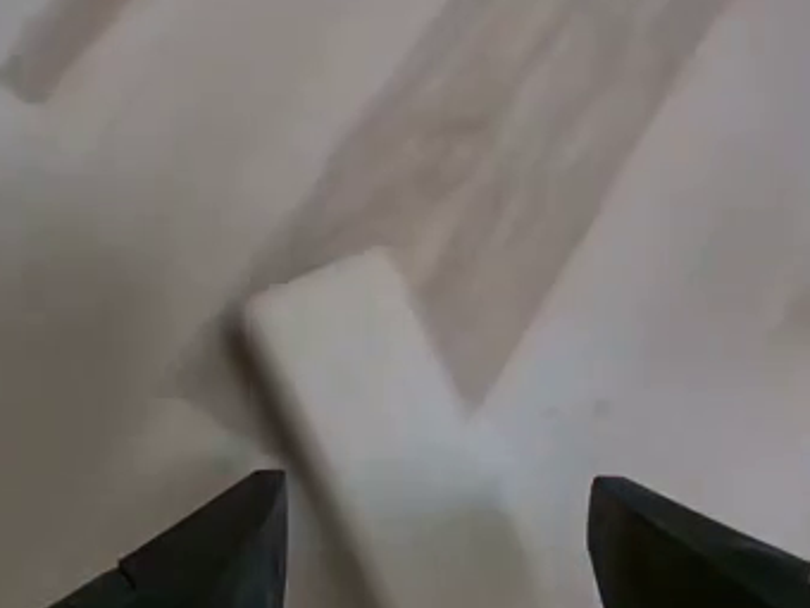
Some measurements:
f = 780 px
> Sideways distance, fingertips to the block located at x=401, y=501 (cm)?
0.6 cm left
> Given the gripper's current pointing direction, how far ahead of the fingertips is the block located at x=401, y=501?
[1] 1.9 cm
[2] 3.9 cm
1
